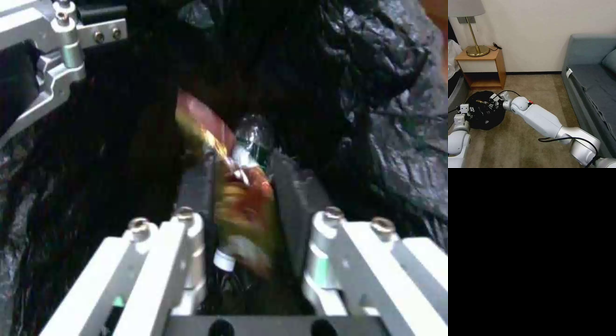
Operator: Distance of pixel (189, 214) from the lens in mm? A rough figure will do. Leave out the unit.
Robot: 85
